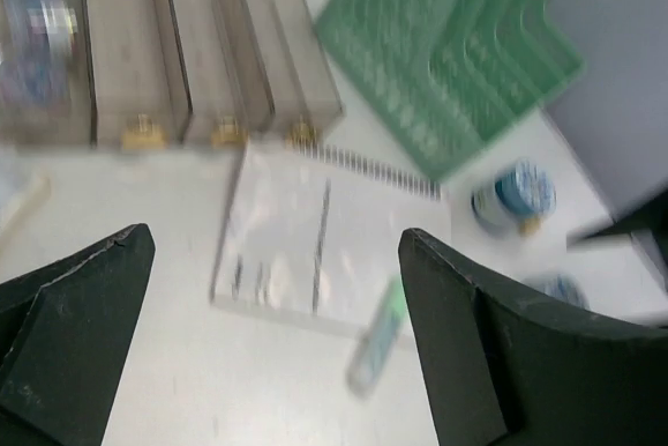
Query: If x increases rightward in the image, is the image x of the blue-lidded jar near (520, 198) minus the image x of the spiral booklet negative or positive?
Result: positive
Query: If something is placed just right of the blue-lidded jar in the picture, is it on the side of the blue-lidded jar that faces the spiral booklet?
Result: no
